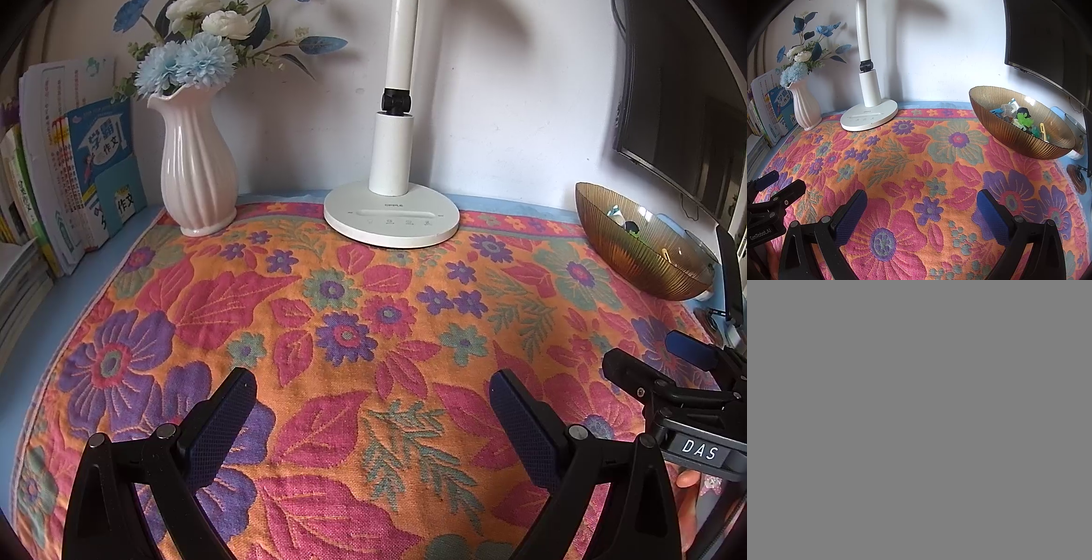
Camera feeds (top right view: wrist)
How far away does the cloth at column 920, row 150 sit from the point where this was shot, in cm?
I'd estimate 21.3cm.
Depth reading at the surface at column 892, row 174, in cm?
About 17.9cm.
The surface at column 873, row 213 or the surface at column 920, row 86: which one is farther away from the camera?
I think the surface at column 920, row 86.
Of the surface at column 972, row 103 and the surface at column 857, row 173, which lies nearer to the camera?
The surface at column 857, row 173 is the nearer one.
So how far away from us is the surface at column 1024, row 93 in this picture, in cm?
That's 34.1cm.
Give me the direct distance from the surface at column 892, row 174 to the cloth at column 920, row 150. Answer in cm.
Estimated: 6.0cm.
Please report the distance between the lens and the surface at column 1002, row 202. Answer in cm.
That's 13.6cm.
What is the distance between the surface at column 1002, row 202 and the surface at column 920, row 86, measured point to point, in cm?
Looks like 37.0cm.
